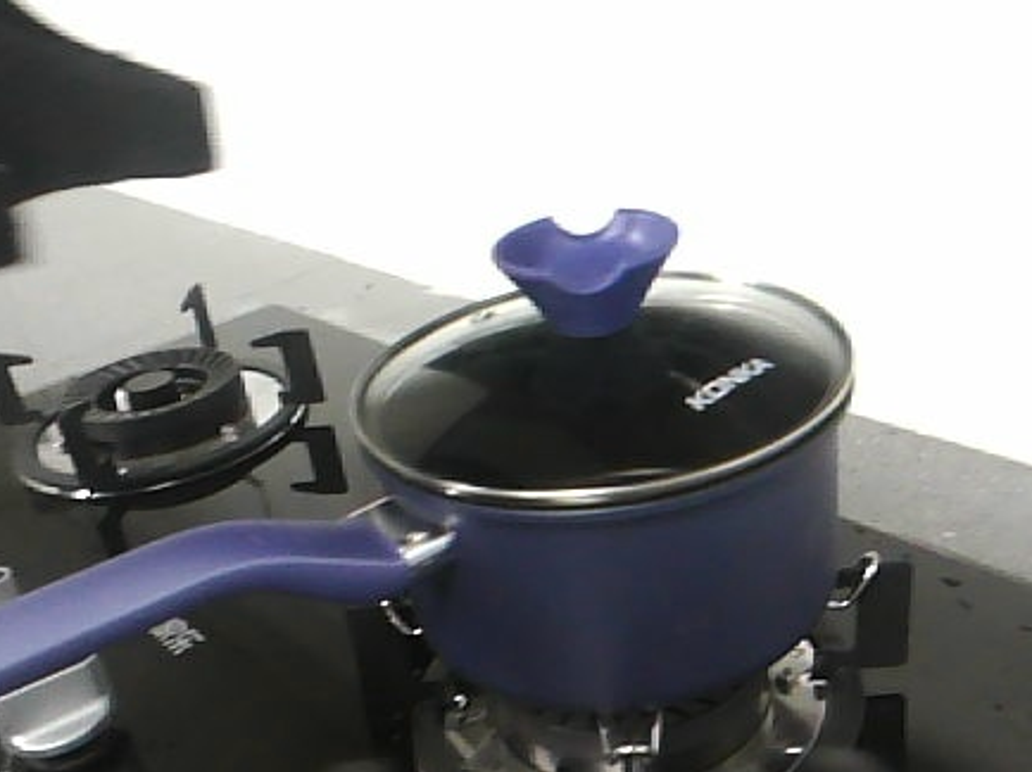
> Depth reading at the pot?
~13.0in
> What's the z-distance of the blue knob from the camera?
~14.9in
> Estimate the blue knob's real width, not how big it looks in the image.
~1.8in
